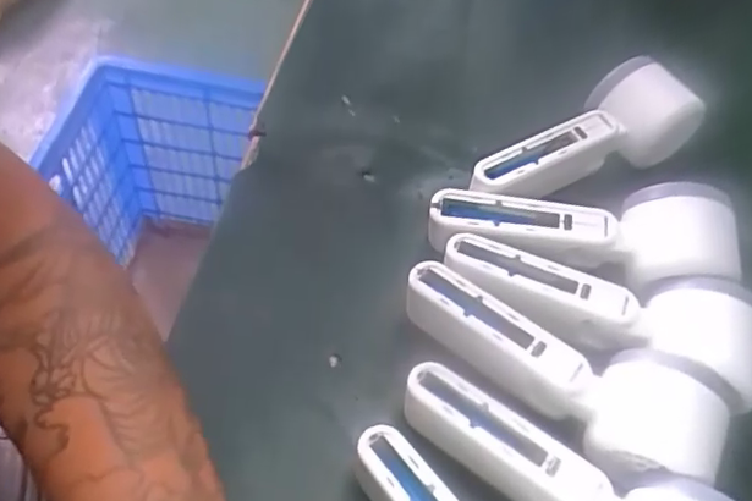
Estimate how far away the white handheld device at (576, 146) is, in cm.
45.9
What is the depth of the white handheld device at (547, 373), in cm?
36.4
